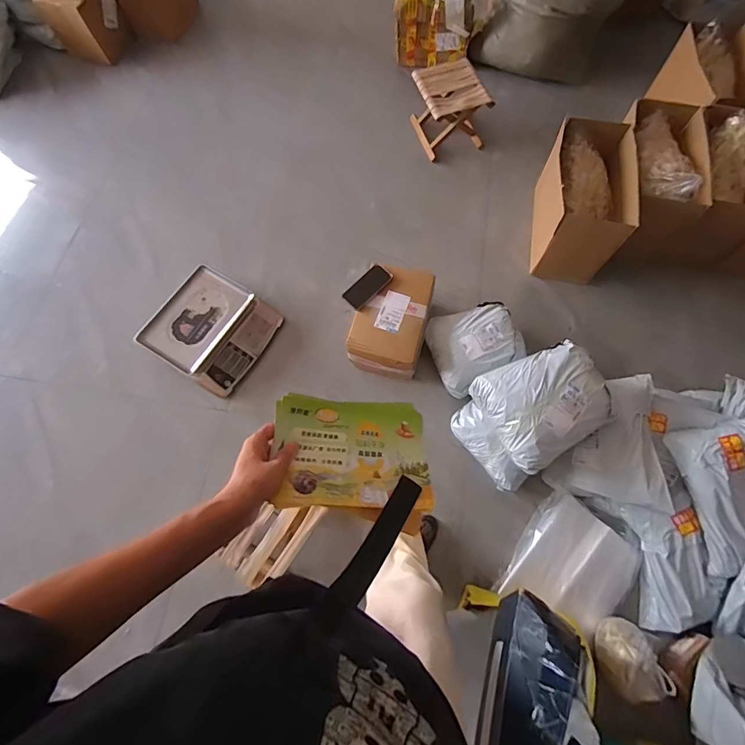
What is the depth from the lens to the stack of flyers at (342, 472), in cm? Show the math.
Edge pixels: (272, 499), (433, 499)
True span across the view ≈ 21.4 cm
Span in pixels = 433 - 272 = 161 px
Focal length ≈ 420 px
Depth = focal length × true span / span in pixels = 420 × 21.4 / 161 = 55.8 cm
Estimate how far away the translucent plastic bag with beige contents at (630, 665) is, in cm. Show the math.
Edge pixels: (605, 617), (652, 703)
True span across the view ≈ 24.4 cm
Span in pixels = √((652 - 605)² + (703 - 617)²) = 98 px
Depth = focal length × true span / span in pixels = 420 × 24.4 / 98 = 104.6 cm
